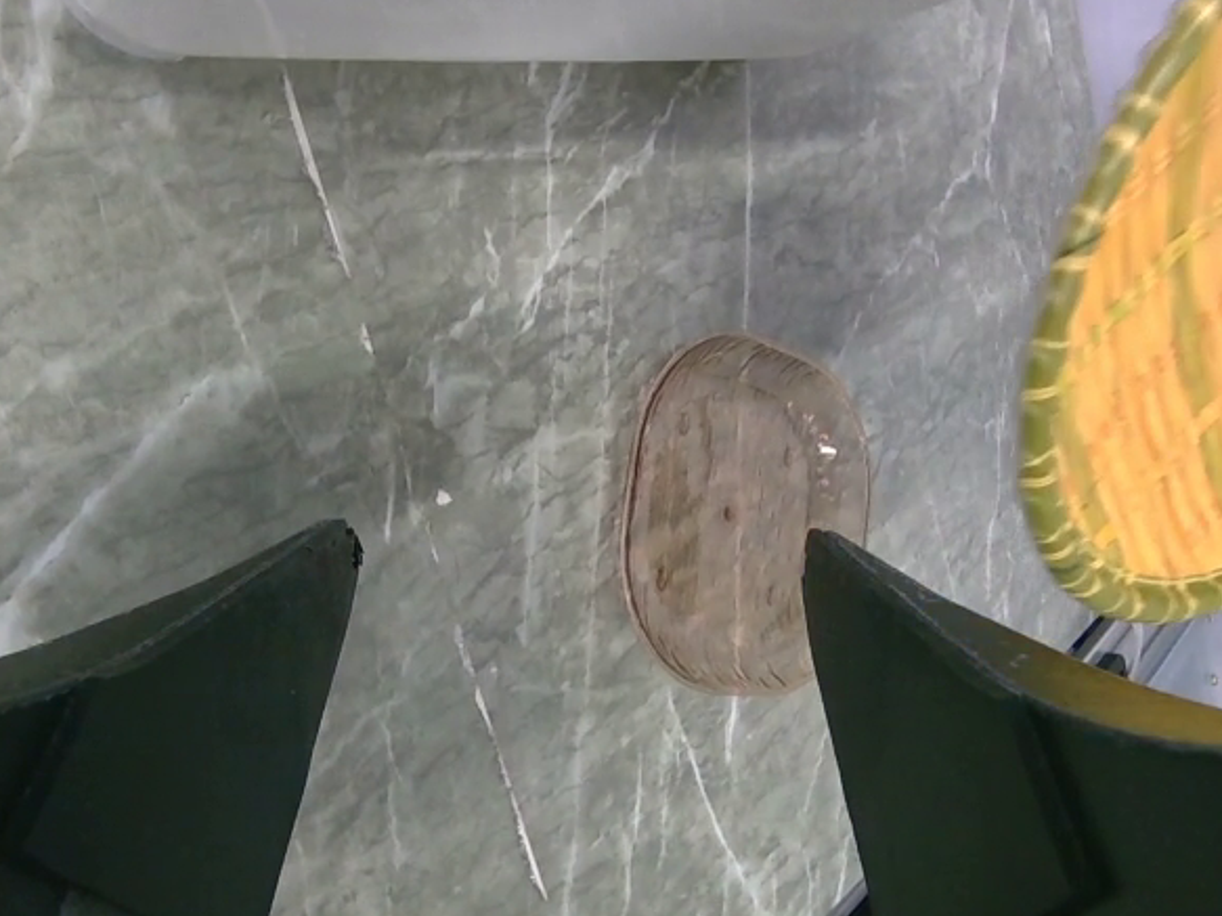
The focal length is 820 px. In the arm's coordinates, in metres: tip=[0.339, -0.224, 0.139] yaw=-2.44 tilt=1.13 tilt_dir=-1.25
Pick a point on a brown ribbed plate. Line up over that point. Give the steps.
Brown ribbed plate: at (745, 510)
Going straight down, the gripper lands at: (335, 539)
Offset right in the image ≈ 0.179 m
Offset up in the image ≈ 0.015 m
Image right, in the arm's axes = (cos(yaw), sin(yaw)) = (cos(-2.44), sin(-2.44)) = (-0.764, -0.645)
Image up, in the arm's axes = (-sin(yaw), cos(yaw)) = (0.645, -0.764)
Move = offset right · image right + offset up · image up = 0.179 · (-0.764, -0.645) + 0.015 · (0.645, -0.764) = (-0.127, -0.127) m
New position = tip + move = (0.339, -0.224) + (-0.127, -0.127) = (0.212, -0.351) m
Distance to move = √((-0.127)² + (-0.127)²) = 0.180 m
Lined up already (within 0.02 m)? 0.180 ≥ 0.02, so no
